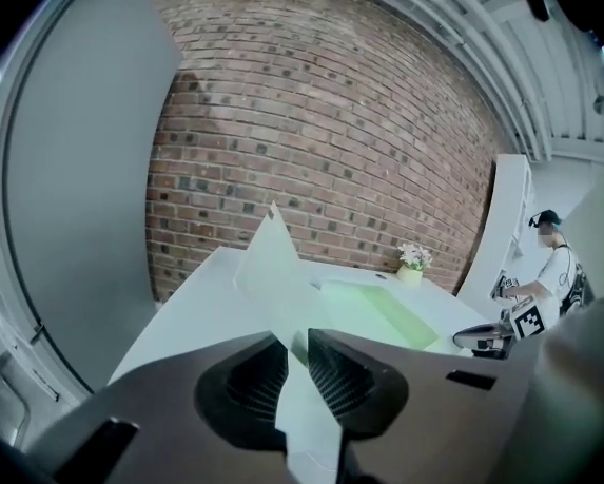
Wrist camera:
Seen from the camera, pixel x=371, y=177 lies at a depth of 65.4 centimetres.
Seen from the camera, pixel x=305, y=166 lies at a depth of 59.5 centimetres.
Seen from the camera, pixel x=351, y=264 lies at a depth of 75.9 centimetres.
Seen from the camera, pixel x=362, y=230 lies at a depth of 71.8 centimetres.
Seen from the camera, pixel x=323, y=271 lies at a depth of 61.9 centimetres.
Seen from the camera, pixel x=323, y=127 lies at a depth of 56.1 centimetres.
